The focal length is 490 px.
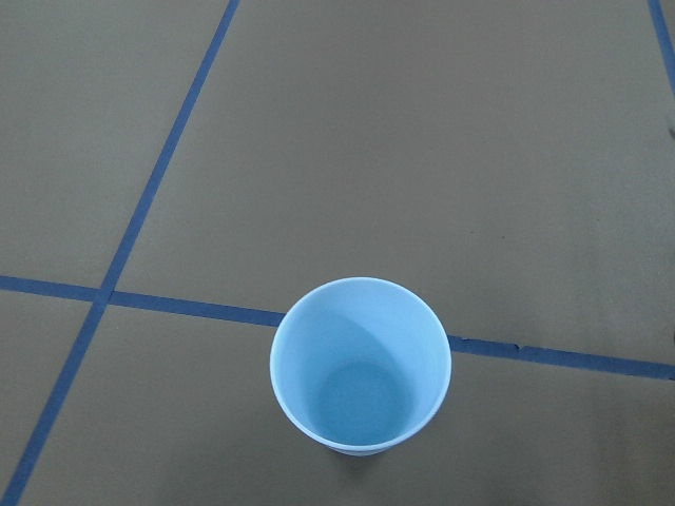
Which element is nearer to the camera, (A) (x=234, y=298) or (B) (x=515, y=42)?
(A) (x=234, y=298)

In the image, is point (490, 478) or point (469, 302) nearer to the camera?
point (490, 478)

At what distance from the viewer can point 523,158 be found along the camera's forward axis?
0.368 m

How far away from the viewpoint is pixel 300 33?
0.455 meters

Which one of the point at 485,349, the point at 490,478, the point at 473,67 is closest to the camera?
the point at 490,478

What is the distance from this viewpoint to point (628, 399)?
276 mm

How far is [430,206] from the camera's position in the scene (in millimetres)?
350

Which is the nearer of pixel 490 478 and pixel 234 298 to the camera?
pixel 490 478

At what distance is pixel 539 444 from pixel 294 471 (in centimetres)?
13.3

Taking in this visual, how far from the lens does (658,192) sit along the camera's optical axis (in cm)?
34.7

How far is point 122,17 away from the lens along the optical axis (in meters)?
0.480

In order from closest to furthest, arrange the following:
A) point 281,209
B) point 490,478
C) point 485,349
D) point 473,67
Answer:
point 490,478, point 485,349, point 281,209, point 473,67

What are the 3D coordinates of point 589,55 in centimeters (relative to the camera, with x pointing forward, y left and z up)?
(42.4, -21.8, 17.4)

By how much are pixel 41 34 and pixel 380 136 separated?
352 millimetres

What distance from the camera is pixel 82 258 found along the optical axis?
0.337m

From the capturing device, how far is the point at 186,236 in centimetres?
34.4

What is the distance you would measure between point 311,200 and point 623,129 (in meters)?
0.249

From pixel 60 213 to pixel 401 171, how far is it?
25.3 cm

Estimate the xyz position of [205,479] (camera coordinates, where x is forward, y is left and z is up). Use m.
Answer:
(0.263, 0.071, -0.120)

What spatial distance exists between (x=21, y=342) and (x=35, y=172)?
0.474 feet

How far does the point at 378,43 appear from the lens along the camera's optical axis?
1.453 ft

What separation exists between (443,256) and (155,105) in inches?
10.69

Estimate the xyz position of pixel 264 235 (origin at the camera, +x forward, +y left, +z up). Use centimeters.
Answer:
(34.2, 5.1, 1.4)
